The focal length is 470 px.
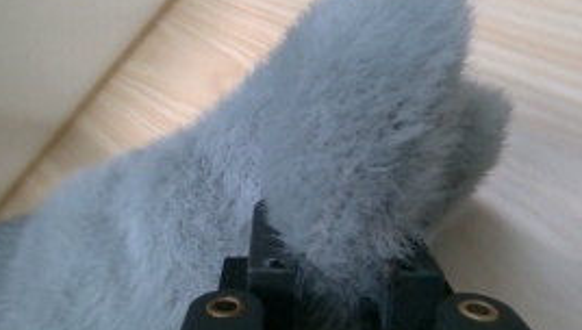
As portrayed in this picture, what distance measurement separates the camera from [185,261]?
0.10 meters

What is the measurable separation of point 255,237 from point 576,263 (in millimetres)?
107

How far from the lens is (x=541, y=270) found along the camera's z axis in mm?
141

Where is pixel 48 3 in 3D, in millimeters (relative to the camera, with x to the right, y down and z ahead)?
(-125, -84, 246)

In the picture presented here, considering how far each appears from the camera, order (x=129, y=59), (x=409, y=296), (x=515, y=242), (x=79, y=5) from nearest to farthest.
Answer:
(x=409, y=296)
(x=515, y=242)
(x=79, y=5)
(x=129, y=59)

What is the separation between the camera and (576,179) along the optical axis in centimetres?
15.0

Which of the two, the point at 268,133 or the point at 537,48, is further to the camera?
the point at 537,48

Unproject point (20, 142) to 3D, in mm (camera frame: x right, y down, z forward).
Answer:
(-157, -13, 270)

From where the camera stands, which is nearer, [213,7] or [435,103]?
[435,103]

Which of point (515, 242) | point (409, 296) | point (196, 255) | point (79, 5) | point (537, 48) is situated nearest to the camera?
point (409, 296)

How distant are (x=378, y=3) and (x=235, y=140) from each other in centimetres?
3.8

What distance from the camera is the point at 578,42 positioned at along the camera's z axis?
171 mm

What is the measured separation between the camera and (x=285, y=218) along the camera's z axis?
0.277 feet

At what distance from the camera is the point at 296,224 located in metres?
0.08

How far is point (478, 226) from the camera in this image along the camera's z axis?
6.13 inches

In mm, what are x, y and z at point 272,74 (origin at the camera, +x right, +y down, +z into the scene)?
(-4, -17, 93)

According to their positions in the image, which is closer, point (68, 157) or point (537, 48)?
point (537, 48)

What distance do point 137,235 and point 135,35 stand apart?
0.22 metres

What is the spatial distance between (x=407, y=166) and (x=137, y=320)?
0.218 ft

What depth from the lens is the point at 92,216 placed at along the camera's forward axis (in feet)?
0.40

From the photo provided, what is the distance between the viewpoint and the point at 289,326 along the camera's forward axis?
0.240 ft

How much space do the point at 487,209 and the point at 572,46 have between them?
0.07 m

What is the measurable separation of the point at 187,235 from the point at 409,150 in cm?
5.0
